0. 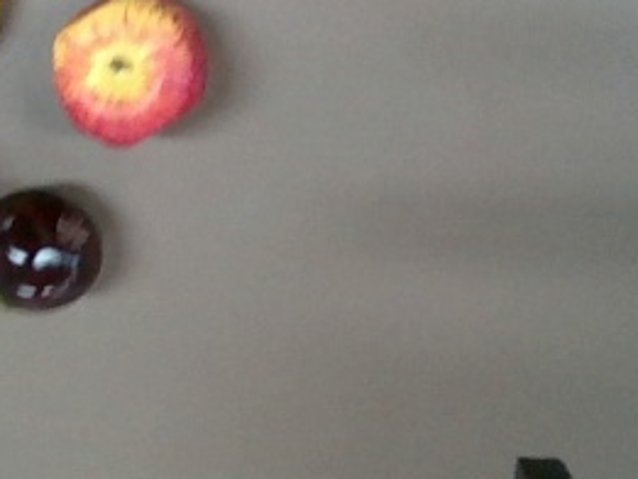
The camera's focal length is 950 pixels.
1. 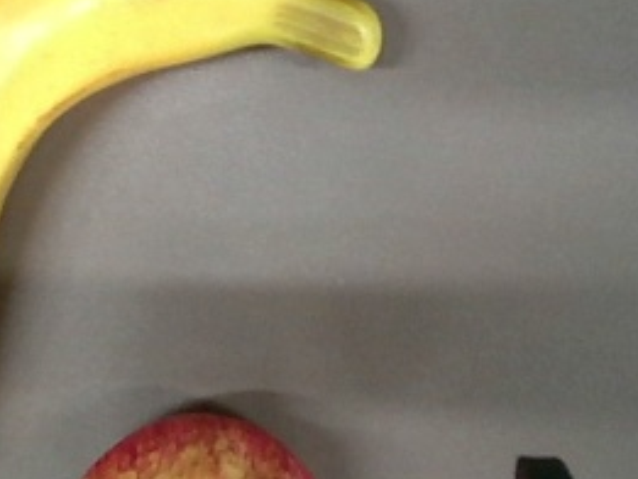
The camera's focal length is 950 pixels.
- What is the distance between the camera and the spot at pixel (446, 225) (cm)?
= 25.4
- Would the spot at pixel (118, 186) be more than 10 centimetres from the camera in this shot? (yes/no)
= yes
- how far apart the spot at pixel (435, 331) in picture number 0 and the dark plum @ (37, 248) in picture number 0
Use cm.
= 20.8
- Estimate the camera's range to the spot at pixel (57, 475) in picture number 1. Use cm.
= 27.5
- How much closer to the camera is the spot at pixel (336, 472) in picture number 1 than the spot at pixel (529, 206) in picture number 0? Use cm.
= 22.0
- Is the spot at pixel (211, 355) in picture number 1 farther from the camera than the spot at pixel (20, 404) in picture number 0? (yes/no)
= no
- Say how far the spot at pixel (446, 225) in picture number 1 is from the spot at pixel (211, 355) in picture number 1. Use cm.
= 7.4
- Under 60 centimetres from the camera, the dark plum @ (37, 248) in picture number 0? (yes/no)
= yes
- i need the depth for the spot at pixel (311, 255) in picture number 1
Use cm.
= 25.8
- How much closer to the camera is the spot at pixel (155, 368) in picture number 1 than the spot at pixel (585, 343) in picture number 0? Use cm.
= 24.2
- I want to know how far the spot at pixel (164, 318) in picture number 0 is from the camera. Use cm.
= 50.6
